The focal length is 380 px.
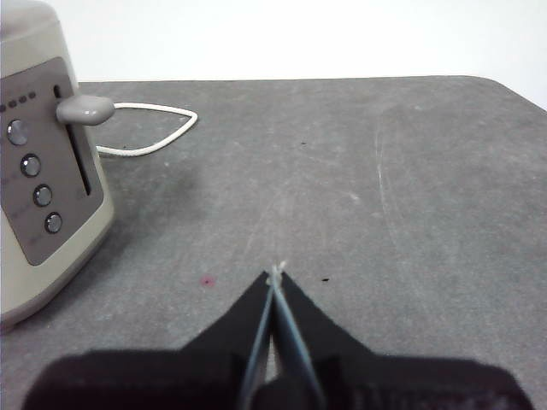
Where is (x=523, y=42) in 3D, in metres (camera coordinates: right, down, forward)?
(0.433, -0.288, 0.687)

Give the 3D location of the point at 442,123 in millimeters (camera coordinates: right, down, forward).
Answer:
(226, -112, 540)

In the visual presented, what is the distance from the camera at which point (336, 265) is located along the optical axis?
1.010 feet

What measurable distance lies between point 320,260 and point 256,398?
0.716 ft

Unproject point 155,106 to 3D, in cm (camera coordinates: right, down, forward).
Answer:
(-19.3, -15.1, 59.7)

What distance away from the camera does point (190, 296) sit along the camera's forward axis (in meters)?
0.282

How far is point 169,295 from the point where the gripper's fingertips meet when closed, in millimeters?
174

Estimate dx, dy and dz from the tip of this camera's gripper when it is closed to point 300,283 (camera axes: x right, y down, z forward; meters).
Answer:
(0.015, 0.034, 0.159)

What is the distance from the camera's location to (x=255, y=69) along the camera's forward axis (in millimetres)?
711

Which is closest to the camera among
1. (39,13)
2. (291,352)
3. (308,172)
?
(291,352)

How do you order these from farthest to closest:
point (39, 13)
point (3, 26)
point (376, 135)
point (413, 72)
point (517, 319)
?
point (413, 72) > point (376, 135) > point (517, 319) > point (39, 13) > point (3, 26)

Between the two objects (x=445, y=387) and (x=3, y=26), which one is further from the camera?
(x=3, y=26)

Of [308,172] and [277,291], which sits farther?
[308,172]

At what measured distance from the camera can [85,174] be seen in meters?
0.278

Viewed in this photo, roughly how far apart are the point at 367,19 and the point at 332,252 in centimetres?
50.9

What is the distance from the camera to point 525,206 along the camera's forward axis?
0.371 metres

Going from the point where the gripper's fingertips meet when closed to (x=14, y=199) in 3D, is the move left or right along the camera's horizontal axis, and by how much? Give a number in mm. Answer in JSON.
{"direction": "left", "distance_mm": 152}

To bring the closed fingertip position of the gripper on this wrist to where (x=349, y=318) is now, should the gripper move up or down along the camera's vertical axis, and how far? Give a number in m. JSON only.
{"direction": "down", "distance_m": 0.053}

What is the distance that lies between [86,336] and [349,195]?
259mm

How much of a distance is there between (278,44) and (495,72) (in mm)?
406

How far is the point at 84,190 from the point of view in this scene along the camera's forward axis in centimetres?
27.8

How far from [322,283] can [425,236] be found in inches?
4.28

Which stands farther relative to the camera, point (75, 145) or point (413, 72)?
point (413, 72)

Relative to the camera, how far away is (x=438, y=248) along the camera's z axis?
32.2cm

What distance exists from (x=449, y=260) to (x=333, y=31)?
50.7 centimetres

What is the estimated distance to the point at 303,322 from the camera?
9.3 cm

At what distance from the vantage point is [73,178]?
0.266 meters
